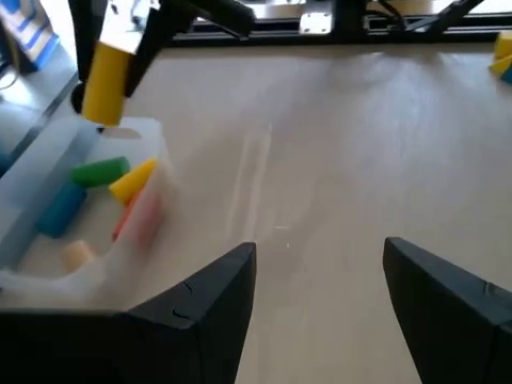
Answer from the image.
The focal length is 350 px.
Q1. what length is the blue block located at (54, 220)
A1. 6.2 centimeters

